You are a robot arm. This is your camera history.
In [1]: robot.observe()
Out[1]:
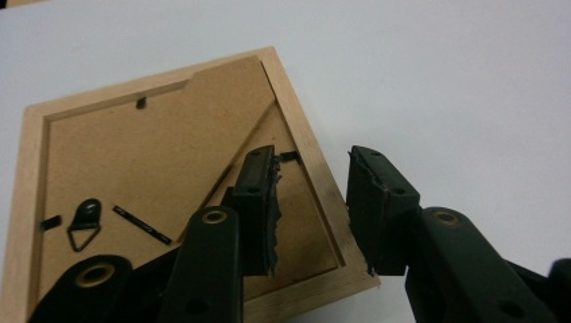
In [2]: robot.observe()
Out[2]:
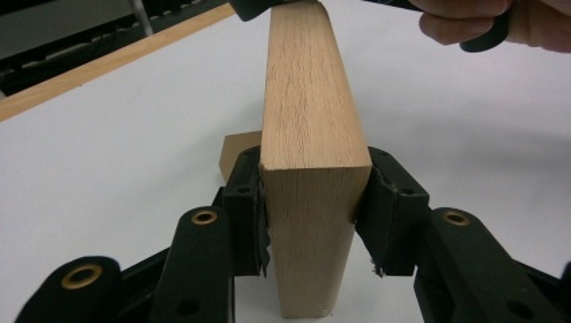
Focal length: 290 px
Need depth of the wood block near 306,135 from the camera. From where the picture was taken, the wood block near 306,135 is about 0.079 meters away.
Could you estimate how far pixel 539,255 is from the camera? From where the picture was taken, pixel 539,255 is about 0.176 meters away.
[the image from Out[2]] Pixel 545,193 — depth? As far as I can tell, pixel 545,193 is 0.207 meters from the camera.
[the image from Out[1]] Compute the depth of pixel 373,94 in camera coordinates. The camera is separated from pixel 373,94 by 0.166 meters.
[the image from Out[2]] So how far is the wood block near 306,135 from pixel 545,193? Measured point to point, the wood block near 306,135 and pixel 545,193 are 0.224 meters apart.
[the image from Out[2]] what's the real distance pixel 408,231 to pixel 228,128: The estimated distance from pixel 228,128 to pixel 408,231 is 0.219 meters.
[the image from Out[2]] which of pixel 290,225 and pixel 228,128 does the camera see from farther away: Looking at pixel 290,225 and pixel 228,128, the one further back is pixel 228,128.
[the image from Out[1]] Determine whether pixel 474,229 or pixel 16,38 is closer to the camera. Comparing pixel 474,229 and pixel 16,38, the smaller distance from the camera belongs to pixel 474,229.
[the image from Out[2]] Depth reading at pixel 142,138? The photo places pixel 142,138 at a depth of 0.264 meters.
